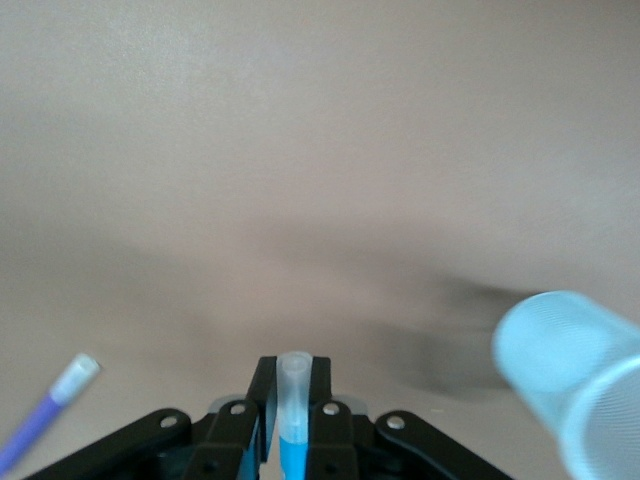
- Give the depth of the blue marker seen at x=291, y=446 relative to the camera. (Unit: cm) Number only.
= 15.3
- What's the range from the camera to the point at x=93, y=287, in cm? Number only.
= 27.9
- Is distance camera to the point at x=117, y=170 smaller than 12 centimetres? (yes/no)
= no
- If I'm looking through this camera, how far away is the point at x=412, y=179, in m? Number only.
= 0.265
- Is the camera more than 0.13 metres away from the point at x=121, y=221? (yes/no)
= yes
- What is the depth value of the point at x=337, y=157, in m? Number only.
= 0.262
